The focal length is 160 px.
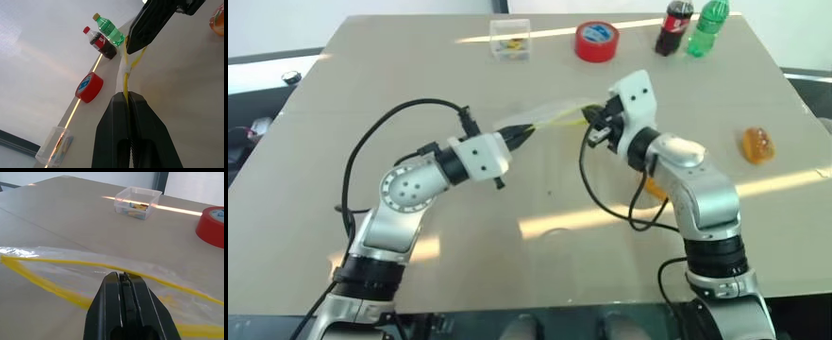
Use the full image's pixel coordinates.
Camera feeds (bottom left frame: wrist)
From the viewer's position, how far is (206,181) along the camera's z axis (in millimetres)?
708

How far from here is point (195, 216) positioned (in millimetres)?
474

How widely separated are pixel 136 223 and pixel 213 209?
190mm

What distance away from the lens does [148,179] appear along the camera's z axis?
33.25 inches

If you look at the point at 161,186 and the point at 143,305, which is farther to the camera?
the point at 161,186

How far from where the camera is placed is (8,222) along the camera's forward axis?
41.4 centimetres

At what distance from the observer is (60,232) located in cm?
37.5

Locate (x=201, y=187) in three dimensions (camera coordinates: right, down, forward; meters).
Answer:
(0.406, -0.310, 0.729)

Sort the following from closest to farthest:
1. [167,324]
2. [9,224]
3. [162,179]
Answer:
1. [167,324]
2. [9,224]
3. [162,179]

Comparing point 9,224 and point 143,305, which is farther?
point 9,224

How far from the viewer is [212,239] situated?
1.192 ft

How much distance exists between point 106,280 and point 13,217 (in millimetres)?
470

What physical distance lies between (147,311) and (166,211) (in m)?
0.483

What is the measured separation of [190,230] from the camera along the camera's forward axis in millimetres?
415

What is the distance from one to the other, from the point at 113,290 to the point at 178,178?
2.826 feet

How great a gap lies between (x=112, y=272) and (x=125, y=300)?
0.089 feet

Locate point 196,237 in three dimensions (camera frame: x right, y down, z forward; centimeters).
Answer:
(20.5, -4.5, 39.0)

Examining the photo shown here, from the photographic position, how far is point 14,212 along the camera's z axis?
46.4 centimetres

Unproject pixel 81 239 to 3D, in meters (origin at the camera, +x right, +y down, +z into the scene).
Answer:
(-0.069, -0.037, 0.352)

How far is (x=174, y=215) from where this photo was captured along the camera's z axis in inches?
18.58

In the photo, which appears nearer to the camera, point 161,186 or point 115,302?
point 115,302

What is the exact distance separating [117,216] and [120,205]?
1.33 inches

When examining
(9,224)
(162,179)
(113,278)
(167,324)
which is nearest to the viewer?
(167,324)
